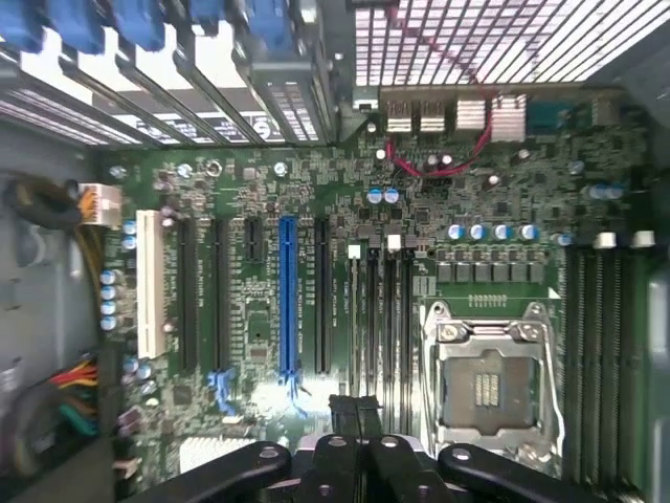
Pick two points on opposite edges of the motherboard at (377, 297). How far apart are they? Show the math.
Physical span ~ 27.4 cm
Edge pixels: (103, 306), (570, 291)
Apparent span = sqrt((570 - 103)**2 + (306 - 291)**2) = 467 px
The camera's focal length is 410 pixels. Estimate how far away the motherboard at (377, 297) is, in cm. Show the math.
Depth = focal length * physical span / apparent span = 410 * 27.4 / 467 = 24.1 cm
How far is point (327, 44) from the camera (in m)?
0.157
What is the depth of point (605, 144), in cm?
23.5
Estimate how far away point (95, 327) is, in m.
0.251
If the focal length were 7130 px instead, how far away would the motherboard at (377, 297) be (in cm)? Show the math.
Depth = focal length * physical span / apparent span = 7130 * 27.4 / 467 = 418.3 cm
